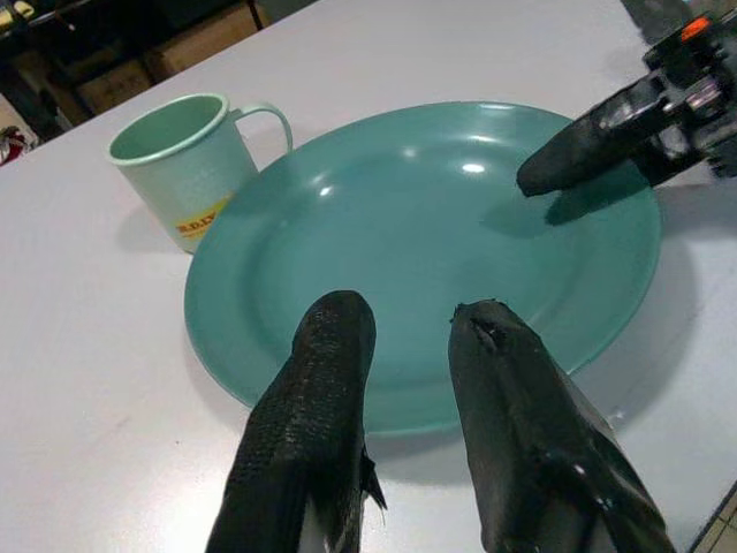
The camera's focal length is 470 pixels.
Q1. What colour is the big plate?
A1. The plate is teal green.

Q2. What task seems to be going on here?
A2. Handling dishes on a table

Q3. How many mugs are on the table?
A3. One

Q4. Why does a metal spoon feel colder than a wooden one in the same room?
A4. Metal conducts heat away from your hand faster than wood does.

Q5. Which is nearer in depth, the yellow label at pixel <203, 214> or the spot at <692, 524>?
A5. the spot at <692, 524>

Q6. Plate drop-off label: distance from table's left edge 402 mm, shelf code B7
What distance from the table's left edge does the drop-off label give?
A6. 402 mm

